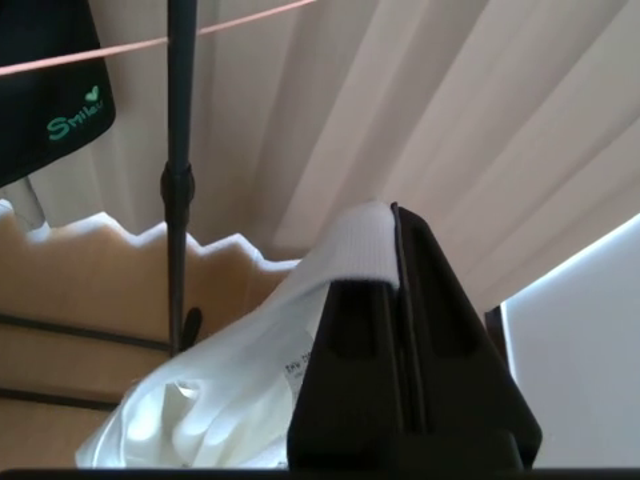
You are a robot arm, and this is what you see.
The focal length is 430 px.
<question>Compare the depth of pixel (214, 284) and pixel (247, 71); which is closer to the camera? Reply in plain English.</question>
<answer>Pixel (247, 71), it seems.</answer>
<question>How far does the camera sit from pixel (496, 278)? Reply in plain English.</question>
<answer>That's 1353 millimeters.</answer>
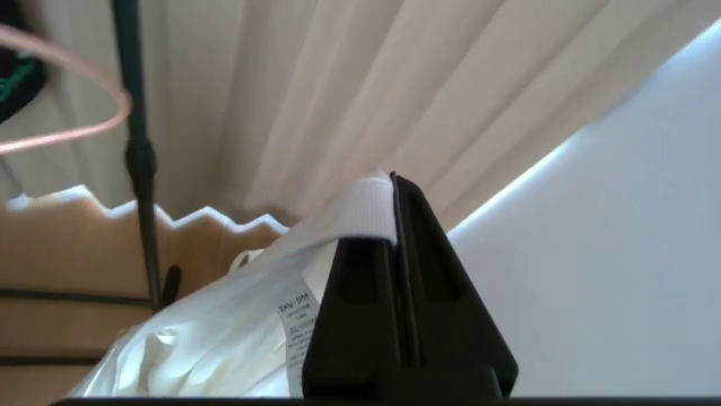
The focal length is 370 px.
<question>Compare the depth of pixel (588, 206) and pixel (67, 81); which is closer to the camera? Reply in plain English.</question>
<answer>Pixel (67, 81), it seems.</answer>
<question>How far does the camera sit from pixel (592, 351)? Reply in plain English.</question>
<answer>That's 916 millimeters.</answer>
